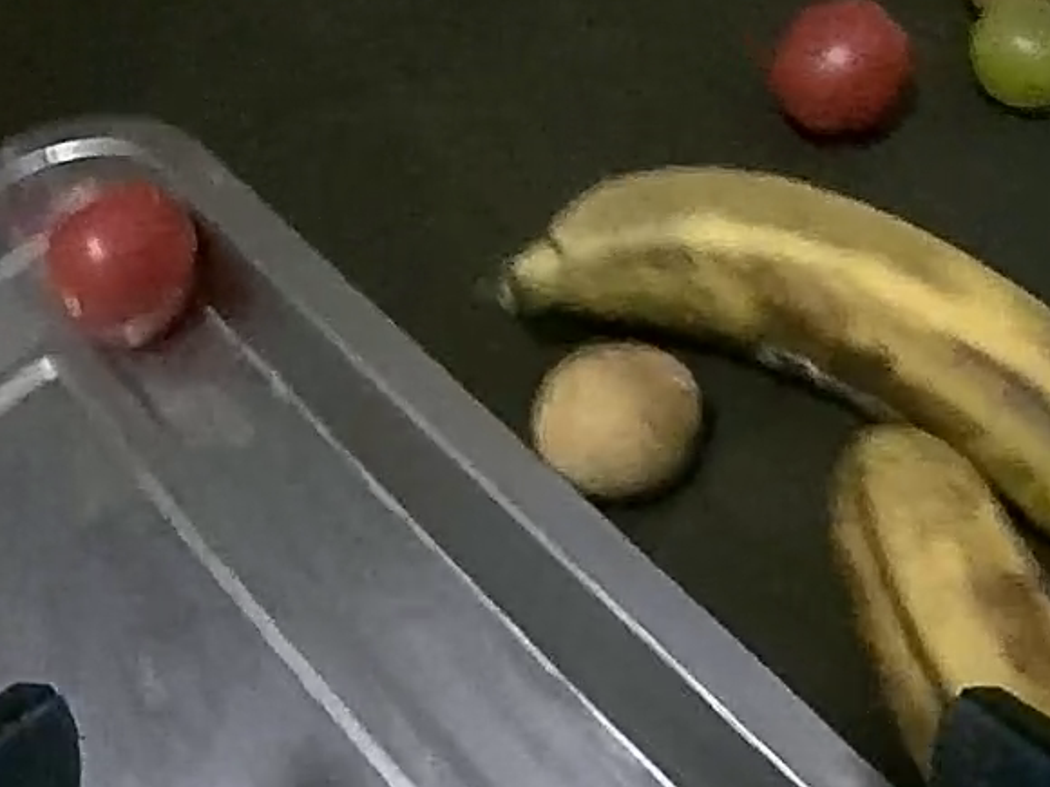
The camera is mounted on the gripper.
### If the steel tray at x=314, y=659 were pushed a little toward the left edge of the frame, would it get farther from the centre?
yes

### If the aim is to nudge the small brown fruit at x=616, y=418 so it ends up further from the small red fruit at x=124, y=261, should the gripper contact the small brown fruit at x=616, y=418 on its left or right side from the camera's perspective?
left

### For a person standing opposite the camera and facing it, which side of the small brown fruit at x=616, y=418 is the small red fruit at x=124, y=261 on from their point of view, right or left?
right

